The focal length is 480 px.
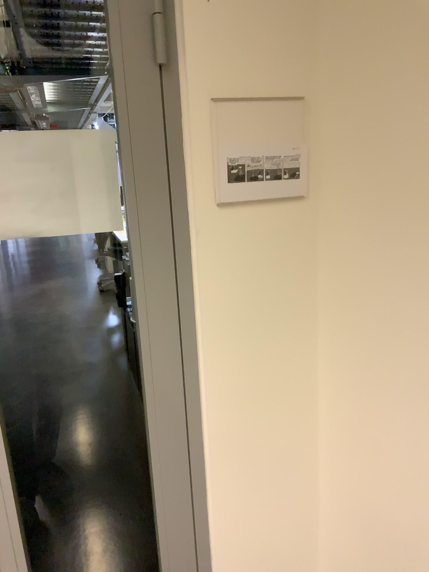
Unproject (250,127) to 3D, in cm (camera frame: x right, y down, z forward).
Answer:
(8, -32, 101)

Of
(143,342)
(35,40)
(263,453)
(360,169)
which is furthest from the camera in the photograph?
(35,40)

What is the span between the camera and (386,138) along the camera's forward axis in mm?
850

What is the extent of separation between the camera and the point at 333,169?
103cm

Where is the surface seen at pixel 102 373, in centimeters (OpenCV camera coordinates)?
(-87, 73, 373)

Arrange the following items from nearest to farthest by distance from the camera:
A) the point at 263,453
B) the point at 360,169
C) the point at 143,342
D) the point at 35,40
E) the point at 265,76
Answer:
the point at 360,169 < the point at 265,76 < the point at 143,342 < the point at 263,453 < the point at 35,40

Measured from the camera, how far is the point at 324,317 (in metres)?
1.15

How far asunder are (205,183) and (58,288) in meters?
1.51

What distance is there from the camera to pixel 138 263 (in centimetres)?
103

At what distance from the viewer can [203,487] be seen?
119cm

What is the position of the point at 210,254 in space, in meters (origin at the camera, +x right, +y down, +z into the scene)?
(-0.01, -0.06, 1.05)

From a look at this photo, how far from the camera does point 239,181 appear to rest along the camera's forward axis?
103cm

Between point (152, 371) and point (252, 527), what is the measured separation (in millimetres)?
529

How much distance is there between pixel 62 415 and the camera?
3.10 meters

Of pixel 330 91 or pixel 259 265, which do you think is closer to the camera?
pixel 330 91

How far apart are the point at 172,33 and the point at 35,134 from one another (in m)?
0.34

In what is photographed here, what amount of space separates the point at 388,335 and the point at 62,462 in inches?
90.0

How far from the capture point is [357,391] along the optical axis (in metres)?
1.04

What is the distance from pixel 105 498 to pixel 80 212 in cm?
183

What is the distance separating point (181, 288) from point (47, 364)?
1.49 metres

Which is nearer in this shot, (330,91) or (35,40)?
(330,91)

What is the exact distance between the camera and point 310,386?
3.98 feet

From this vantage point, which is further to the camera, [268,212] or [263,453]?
[263,453]
